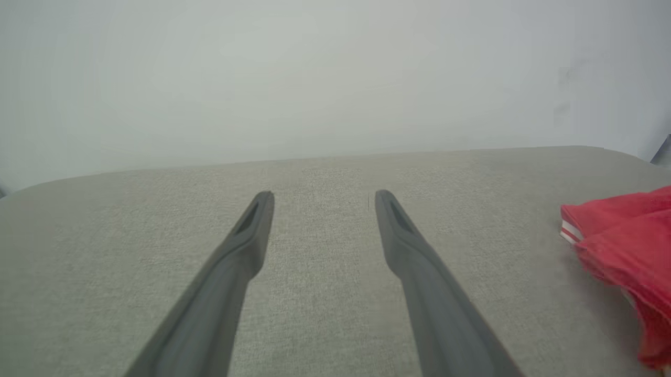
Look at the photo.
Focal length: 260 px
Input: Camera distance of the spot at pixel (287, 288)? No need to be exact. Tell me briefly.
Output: 20cm from the camera.
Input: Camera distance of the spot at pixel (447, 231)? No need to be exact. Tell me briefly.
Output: 25cm from the camera.
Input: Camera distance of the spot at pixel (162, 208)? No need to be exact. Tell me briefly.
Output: 29cm from the camera.
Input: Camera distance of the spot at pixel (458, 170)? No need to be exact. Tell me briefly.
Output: 37cm from the camera.
